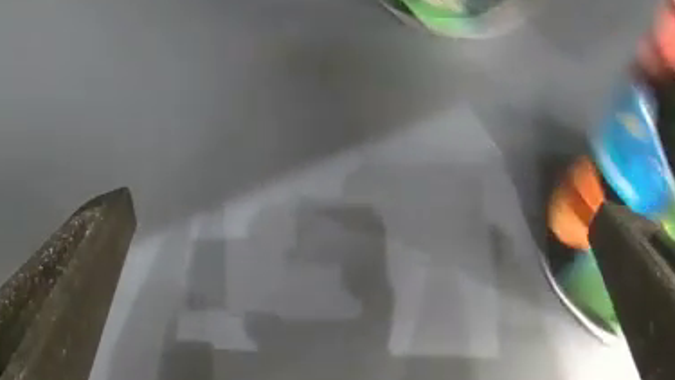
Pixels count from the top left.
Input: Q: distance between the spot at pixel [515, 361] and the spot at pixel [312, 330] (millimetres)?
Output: 64 mm
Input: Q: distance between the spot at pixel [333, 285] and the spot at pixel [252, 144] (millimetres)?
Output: 62 mm
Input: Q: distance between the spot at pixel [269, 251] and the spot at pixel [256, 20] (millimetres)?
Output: 101 mm
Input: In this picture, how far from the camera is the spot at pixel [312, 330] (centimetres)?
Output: 18.5 cm
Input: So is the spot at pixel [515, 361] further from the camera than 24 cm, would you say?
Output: no
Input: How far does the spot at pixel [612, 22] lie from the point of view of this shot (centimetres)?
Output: 24.4 cm
